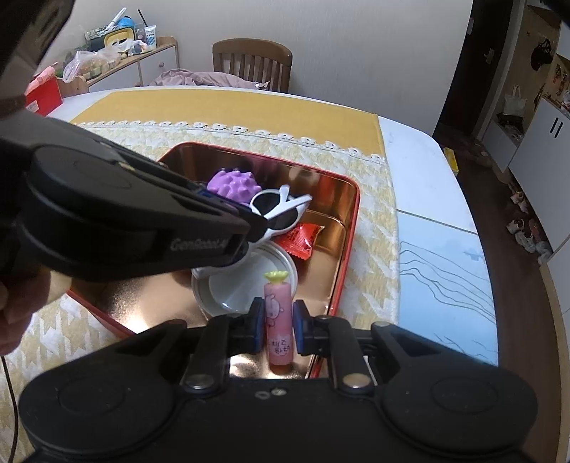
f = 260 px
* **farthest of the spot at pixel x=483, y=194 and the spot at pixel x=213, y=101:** The spot at pixel x=483, y=194
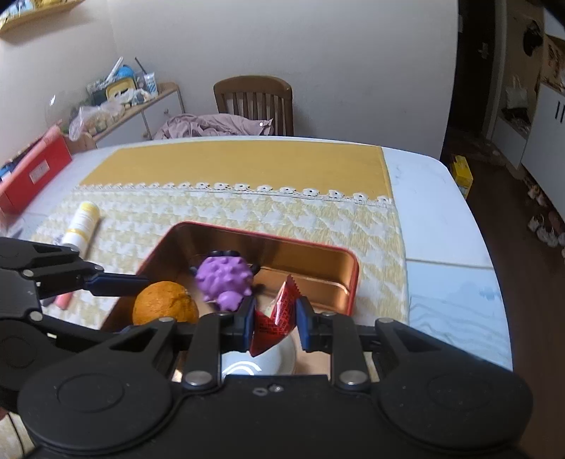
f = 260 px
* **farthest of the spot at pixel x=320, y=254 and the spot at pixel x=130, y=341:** The spot at pixel x=320, y=254
